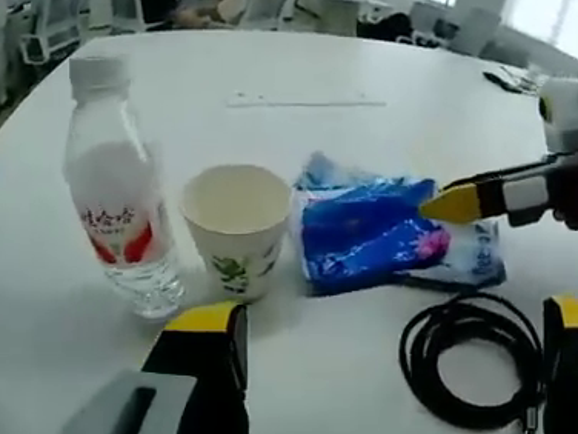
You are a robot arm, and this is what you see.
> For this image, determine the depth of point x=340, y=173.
35.4 cm
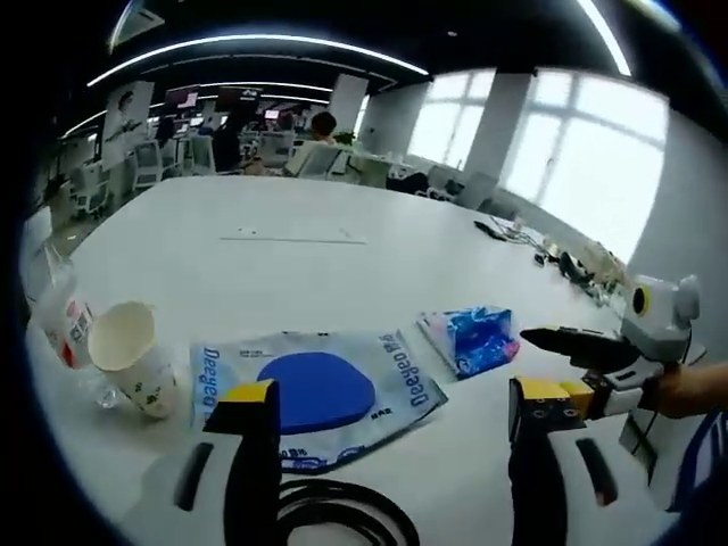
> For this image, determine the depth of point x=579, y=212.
162.2 cm
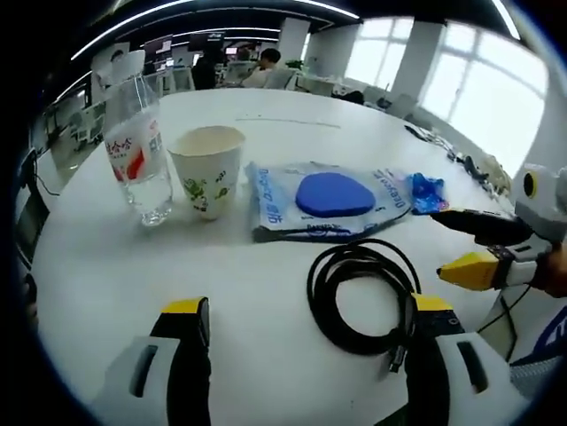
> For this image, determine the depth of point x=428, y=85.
165.8 cm
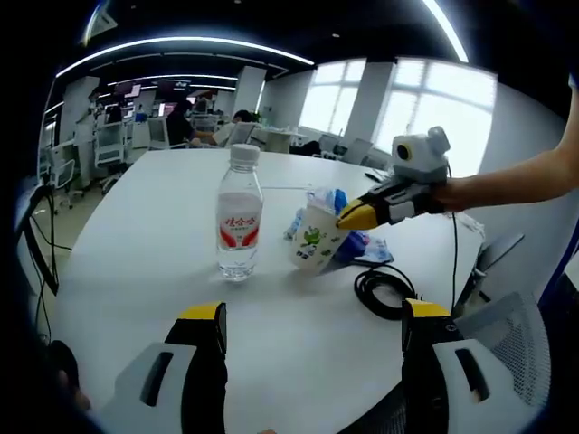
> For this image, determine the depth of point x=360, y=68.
270.7 cm
